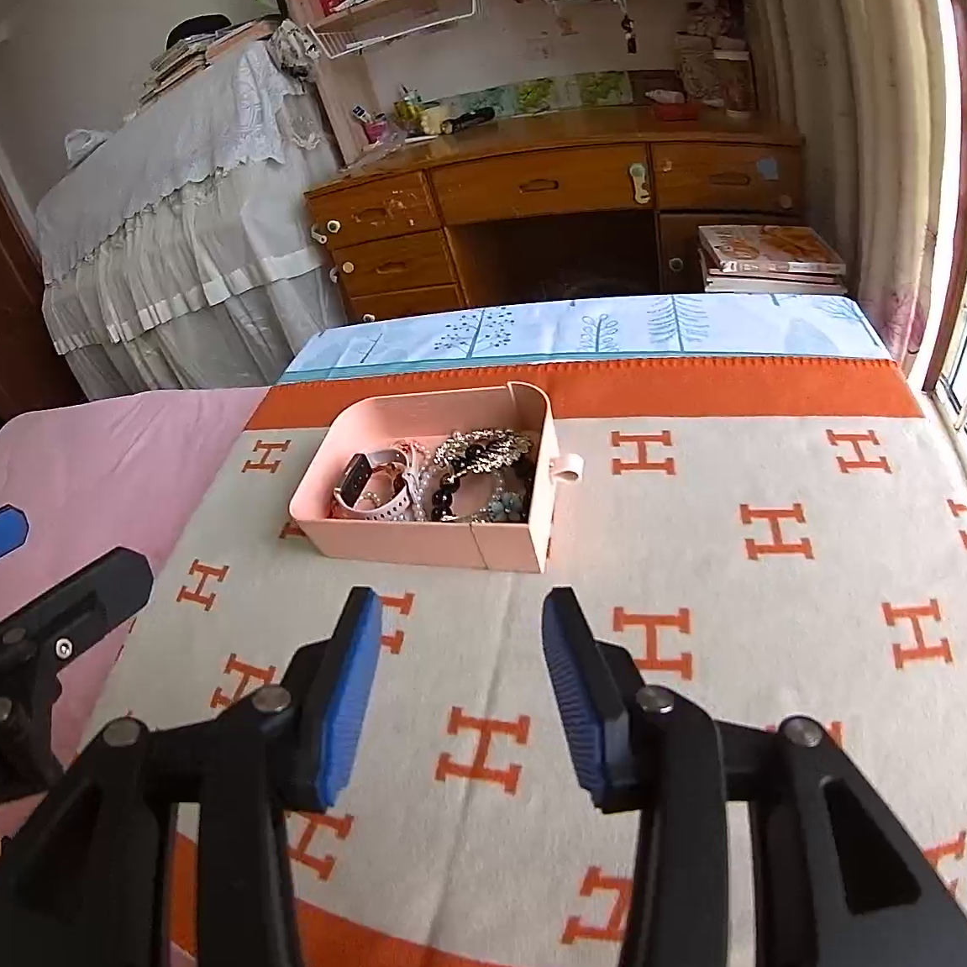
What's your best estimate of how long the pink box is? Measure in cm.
roughly 19.9 cm
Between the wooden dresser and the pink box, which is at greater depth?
the wooden dresser
